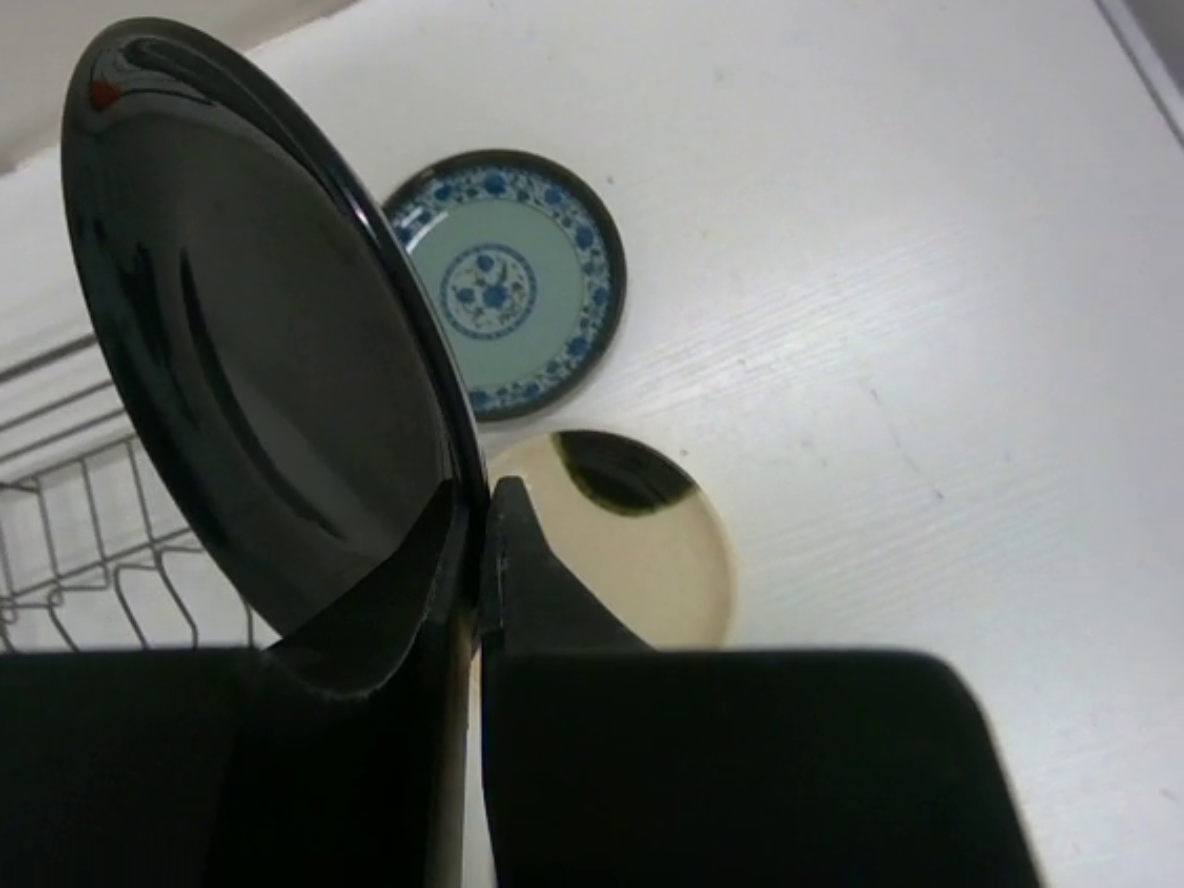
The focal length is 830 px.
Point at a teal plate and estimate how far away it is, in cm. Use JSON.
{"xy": [514, 245], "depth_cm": 46.2}
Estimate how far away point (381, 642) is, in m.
0.08
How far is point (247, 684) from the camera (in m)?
0.03
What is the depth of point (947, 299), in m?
0.42
